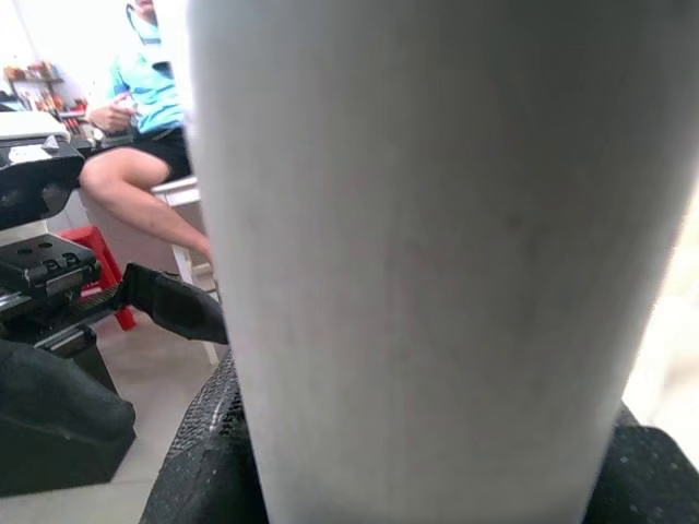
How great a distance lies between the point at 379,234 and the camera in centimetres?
4.7

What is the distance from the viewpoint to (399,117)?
43 millimetres

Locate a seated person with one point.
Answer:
(146, 131)

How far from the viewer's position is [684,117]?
0.044m

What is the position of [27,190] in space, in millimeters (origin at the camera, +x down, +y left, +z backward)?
(-31, 146, -199)

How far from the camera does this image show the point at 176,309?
232 mm

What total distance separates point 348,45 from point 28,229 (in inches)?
9.19

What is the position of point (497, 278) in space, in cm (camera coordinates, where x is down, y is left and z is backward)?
(0.2, -1.6, -4.8)

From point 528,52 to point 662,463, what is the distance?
2.29 inches

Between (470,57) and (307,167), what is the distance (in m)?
0.019

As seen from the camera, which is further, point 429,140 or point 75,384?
point 75,384

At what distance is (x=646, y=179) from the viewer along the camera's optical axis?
46 mm

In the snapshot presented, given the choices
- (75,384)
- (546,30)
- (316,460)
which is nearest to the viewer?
(546,30)

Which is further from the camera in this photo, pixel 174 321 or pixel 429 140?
pixel 174 321

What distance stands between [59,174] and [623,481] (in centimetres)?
24.0

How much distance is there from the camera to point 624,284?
0.051m

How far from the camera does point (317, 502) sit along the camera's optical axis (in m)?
0.062

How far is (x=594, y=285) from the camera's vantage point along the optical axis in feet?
0.163

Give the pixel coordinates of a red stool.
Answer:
(107, 265)
